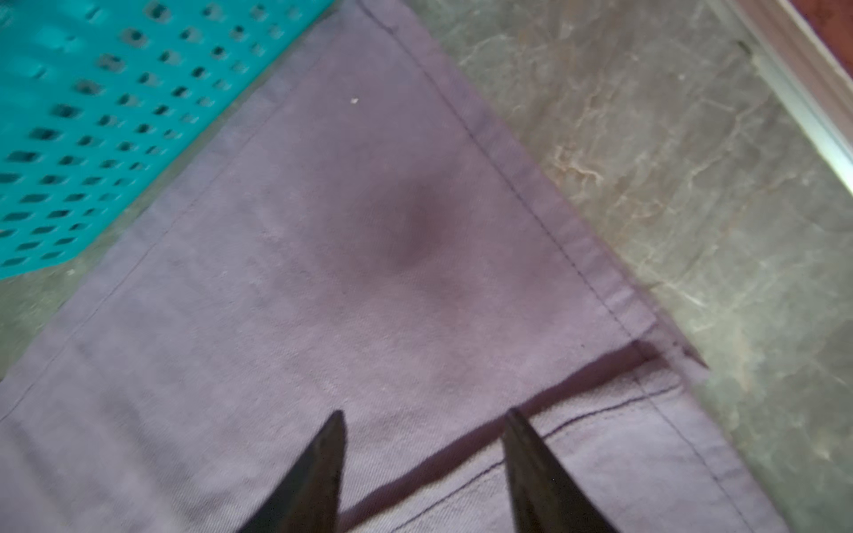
the teal basket seen at (x=92, y=115) horizontal offset from tool tip ... left by 4.4 inches
Cam-frame gripper up/down to face the teal basket seen at (x=92, y=115) ... up
TCP to the teal basket seen at (x=92, y=115) along tool axis ... 1.8 inches
